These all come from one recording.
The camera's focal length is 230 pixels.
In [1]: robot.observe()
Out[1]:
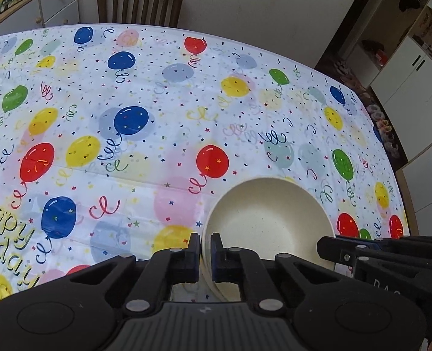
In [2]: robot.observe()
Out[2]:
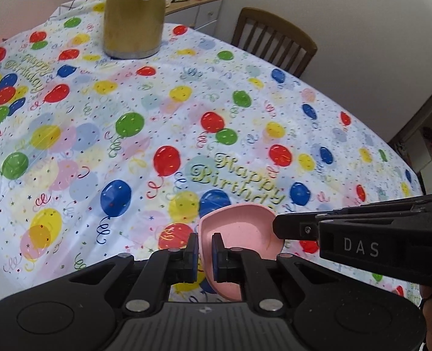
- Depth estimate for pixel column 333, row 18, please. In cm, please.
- Depth: 83.1cm.
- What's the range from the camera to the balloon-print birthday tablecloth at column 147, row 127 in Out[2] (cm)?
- Looks like 33.4cm.
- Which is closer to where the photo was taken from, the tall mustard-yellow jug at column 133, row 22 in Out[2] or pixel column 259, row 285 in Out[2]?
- Pixel column 259, row 285 in Out[2] sits closer.
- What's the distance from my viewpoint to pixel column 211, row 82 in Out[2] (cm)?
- 44.0cm or so.
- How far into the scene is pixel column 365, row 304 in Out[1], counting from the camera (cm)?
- Maybe 5.1cm.
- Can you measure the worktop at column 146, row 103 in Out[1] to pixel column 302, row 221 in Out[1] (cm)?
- It comes to 22.3cm.
